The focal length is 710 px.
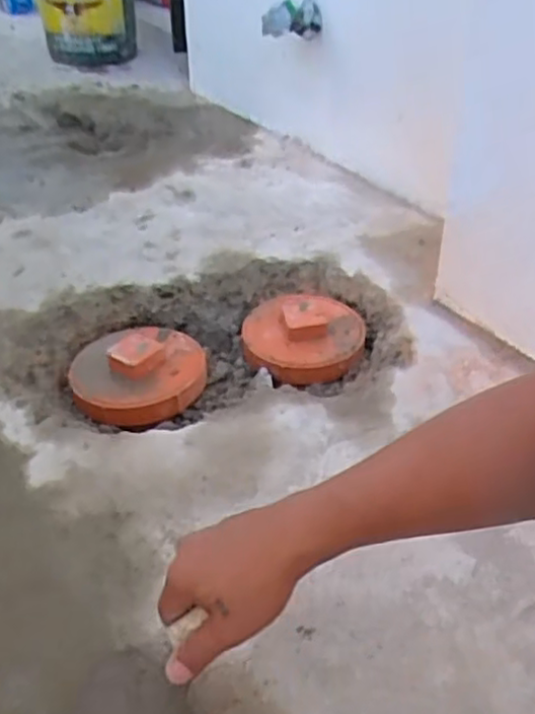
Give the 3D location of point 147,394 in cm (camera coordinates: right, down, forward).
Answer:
(-14.7, 4.5, 88.4)

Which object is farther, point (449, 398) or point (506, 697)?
point (449, 398)

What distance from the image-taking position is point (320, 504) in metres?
0.483

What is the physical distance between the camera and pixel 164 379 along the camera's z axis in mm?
902

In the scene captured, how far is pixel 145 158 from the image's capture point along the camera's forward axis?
1420 mm

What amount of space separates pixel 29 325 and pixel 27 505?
0.343 meters

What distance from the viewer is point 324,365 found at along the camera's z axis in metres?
0.963

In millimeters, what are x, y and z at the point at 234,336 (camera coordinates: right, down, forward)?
(-47, -30, 1022)

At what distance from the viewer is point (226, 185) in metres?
1.328

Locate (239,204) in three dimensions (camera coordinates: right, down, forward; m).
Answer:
(-0.048, -0.268, 1.245)

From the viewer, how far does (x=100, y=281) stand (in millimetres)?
1075

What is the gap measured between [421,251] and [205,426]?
50.6 cm

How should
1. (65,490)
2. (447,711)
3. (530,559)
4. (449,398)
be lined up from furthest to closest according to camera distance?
(449,398), (65,490), (530,559), (447,711)

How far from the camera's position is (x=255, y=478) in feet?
2.517

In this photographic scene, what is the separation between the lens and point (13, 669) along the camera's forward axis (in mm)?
605

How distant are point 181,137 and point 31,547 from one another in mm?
1033

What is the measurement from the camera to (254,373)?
37.71 inches

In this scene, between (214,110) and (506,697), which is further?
(214,110)

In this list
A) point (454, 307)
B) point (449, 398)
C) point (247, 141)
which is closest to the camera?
point (449, 398)

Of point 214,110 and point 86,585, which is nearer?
point 86,585

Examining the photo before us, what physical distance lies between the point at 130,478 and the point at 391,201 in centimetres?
74.3

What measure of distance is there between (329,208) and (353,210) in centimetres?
4.3

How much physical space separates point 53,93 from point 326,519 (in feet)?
5.317
